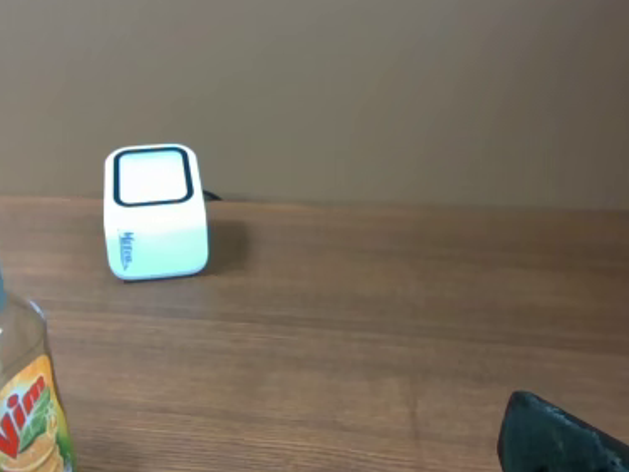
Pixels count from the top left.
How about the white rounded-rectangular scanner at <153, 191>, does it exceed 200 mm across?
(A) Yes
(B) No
B
